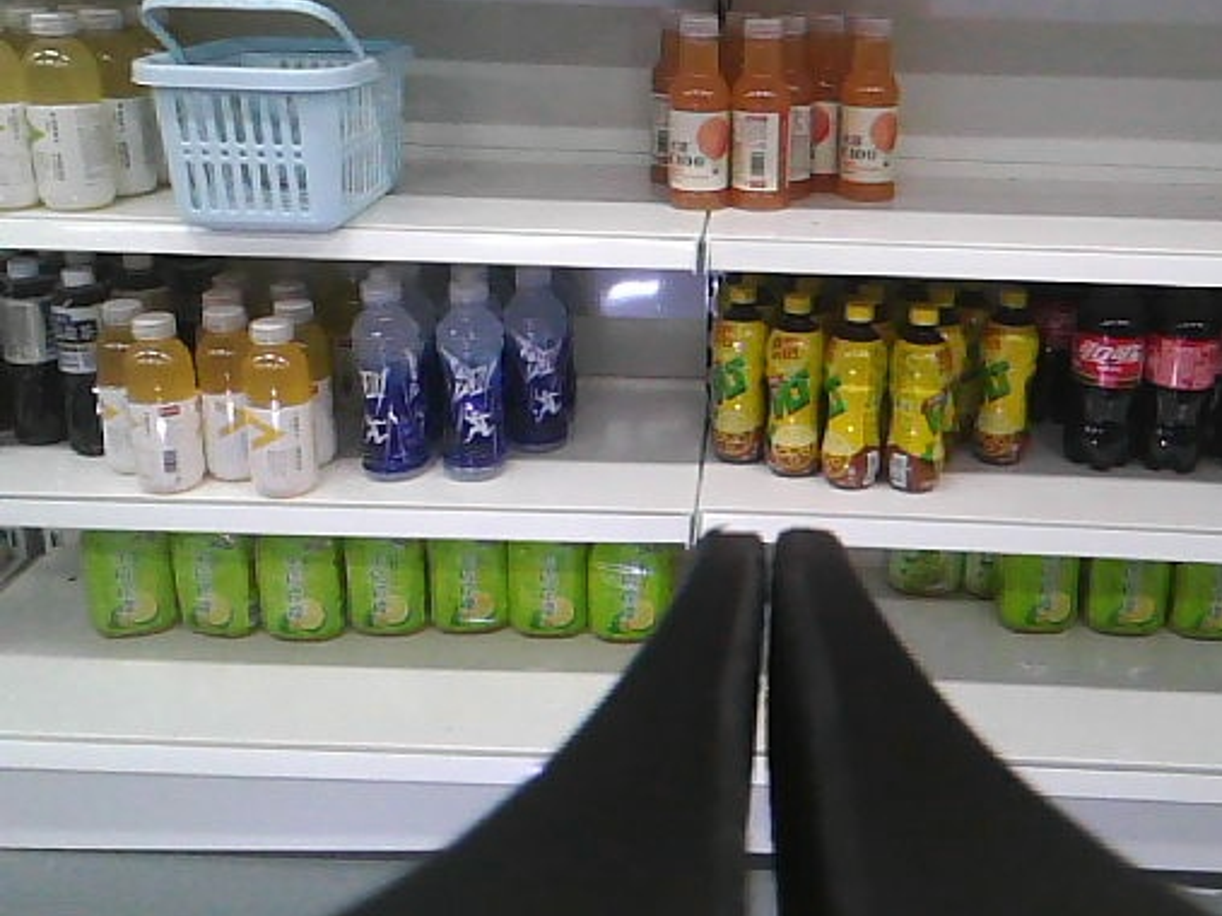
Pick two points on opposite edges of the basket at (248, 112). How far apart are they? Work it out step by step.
Actual size ≈ 24.8 cm
Endpoints: (158, 110), (402, 118)
Size in pixels = √((402 - 158)² + (118 - 110)²) = 244 px
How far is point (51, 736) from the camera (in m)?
1.27
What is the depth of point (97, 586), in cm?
142.2
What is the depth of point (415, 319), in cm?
128.6
